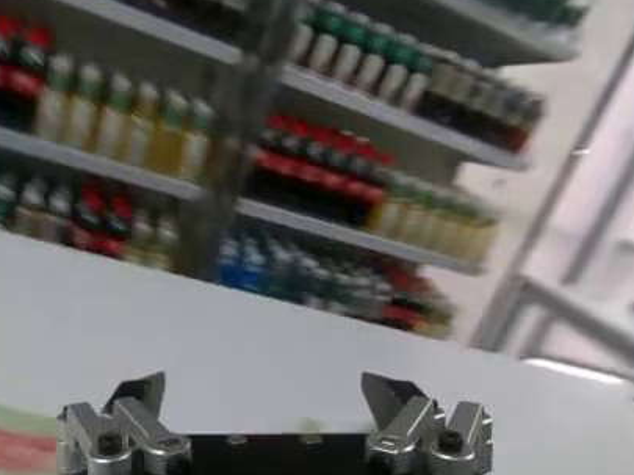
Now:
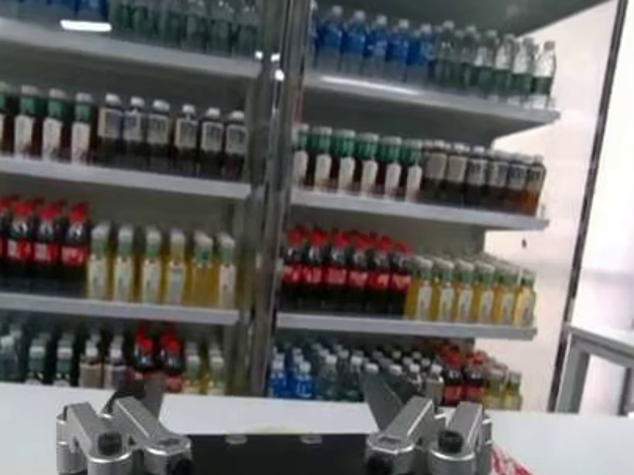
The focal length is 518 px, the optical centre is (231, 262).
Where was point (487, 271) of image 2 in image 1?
[458, 203]
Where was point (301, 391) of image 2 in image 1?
[248, 282]
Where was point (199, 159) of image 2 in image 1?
[191, 4]
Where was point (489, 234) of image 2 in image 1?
[468, 165]
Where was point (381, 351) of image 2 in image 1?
[332, 259]
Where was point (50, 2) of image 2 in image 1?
out of view
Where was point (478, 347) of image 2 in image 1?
[425, 273]
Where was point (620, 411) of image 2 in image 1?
[529, 355]
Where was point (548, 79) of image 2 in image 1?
[580, 12]
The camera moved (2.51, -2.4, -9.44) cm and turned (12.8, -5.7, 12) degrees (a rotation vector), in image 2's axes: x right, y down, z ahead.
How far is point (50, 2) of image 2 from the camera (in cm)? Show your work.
In image 1: out of view, so can't triangulate
Estimated depth ~ 139.1 cm
